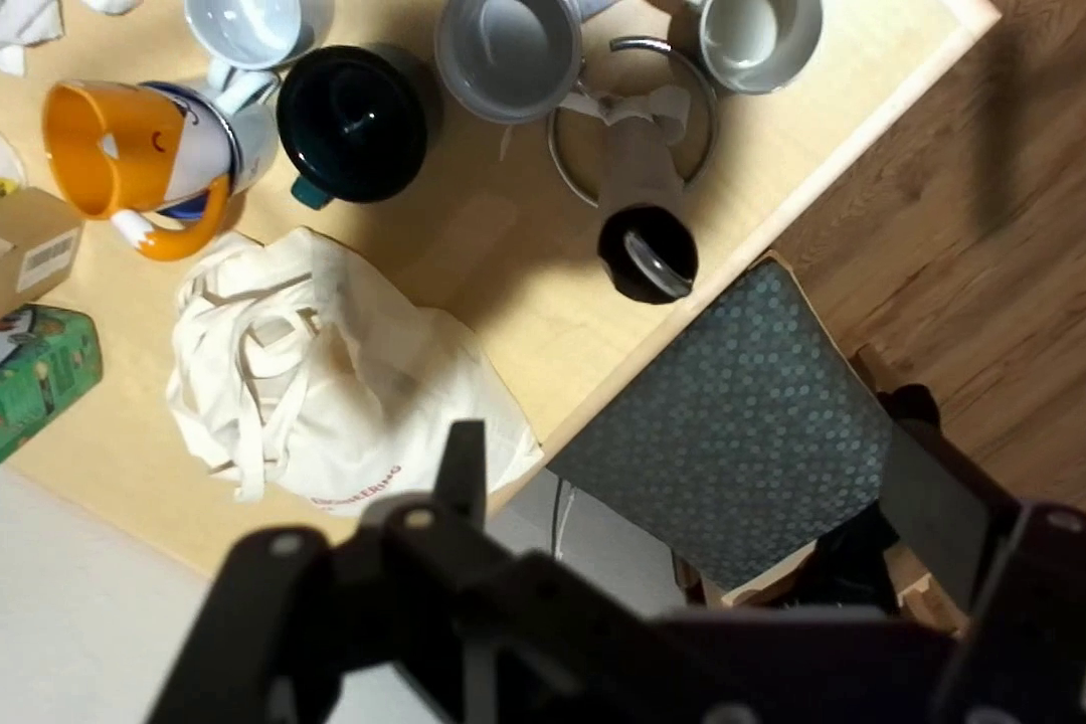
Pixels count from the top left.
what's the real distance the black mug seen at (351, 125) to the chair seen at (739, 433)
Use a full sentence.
A straight line from the black mug seen at (351, 125) to the chair seen at (739, 433) would be 70.3 centimeters long.
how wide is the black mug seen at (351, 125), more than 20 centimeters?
no
